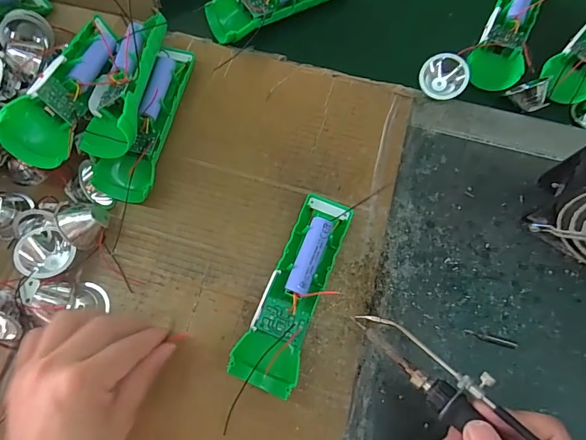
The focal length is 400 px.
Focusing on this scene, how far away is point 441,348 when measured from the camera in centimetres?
33.5

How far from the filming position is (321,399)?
311 millimetres

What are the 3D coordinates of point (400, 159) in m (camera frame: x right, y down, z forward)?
(0.097, -0.055, 0.375)

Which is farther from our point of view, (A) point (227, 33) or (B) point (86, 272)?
(A) point (227, 33)

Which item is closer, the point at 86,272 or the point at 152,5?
the point at 86,272

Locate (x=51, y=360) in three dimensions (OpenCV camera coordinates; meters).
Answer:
(-0.142, 0.082, 0.220)

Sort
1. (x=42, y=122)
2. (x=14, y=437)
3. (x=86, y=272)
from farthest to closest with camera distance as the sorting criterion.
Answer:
(x=86, y=272), (x=42, y=122), (x=14, y=437)

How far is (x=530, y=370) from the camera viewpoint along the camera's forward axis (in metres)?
0.333

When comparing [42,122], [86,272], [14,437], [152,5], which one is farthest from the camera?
[152,5]

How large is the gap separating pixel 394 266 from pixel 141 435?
0.243 meters

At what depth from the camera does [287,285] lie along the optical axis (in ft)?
1.011

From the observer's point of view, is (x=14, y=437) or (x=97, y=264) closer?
(x=14, y=437)

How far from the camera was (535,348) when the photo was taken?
336 millimetres

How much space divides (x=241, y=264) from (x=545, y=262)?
257mm

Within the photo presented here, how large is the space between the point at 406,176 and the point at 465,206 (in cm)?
5.7

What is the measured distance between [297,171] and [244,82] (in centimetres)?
11.2

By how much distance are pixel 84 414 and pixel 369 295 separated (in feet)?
0.734

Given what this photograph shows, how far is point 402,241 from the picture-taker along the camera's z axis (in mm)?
359

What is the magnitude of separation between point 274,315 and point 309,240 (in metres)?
0.066

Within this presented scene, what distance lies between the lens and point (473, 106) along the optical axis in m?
0.392

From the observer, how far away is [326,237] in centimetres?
31.9

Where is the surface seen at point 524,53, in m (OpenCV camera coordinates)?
(0.213, -0.154, 0.389)

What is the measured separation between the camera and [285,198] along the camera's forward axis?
361 mm
